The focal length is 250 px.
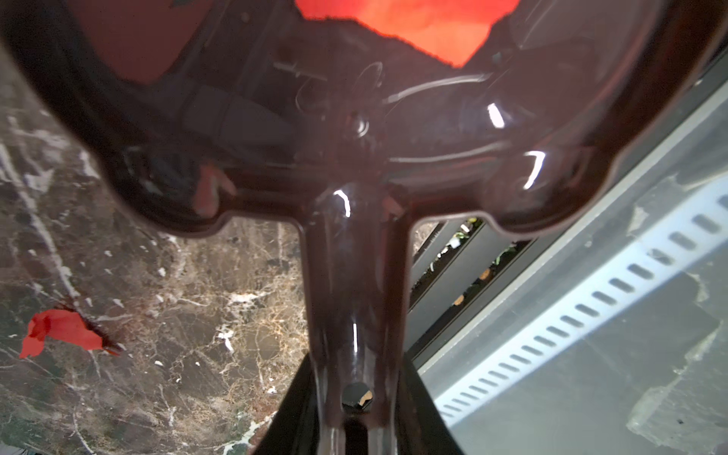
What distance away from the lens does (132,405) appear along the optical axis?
0.874 feet

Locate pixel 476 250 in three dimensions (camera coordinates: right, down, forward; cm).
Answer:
(6.8, 1.6, 14.5)

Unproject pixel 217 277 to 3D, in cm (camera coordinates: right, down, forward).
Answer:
(-9.1, 3.5, 16.8)

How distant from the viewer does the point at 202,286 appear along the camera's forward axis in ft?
0.569

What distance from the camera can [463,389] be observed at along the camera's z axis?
207mm

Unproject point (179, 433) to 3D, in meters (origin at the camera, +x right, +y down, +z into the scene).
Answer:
(-0.203, 0.229, 0.292)

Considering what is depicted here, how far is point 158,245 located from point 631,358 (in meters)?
0.319

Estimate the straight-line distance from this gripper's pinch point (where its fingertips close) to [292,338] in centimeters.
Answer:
11.5

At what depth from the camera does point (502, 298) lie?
0.158 m

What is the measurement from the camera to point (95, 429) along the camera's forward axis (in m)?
0.302

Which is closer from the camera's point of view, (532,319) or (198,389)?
(532,319)

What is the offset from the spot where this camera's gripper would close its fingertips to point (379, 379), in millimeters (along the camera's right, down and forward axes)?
(7, -9, -22)

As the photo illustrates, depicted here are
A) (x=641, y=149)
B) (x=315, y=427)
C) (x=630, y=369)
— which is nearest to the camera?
(x=315, y=427)

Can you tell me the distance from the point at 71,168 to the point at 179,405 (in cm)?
23.9

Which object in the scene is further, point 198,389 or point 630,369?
point 198,389

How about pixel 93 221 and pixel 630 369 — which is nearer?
pixel 93 221

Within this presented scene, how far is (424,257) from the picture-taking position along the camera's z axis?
0.150m

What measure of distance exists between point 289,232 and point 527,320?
16.0 centimetres

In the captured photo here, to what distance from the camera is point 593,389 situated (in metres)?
0.194

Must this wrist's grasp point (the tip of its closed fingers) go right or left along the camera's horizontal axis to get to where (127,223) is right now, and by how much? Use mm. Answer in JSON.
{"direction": "left", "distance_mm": 136}

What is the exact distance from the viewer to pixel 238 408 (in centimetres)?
25.3

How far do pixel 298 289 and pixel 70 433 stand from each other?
1.316 feet

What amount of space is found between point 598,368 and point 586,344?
3.0 centimetres

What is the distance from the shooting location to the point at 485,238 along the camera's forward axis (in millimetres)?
141

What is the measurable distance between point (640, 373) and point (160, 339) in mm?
359

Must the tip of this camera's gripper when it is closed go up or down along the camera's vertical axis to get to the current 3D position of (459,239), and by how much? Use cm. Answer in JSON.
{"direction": "up", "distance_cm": 4.1}

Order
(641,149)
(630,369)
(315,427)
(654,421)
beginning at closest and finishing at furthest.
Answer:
1. (315,427)
2. (641,149)
3. (630,369)
4. (654,421)
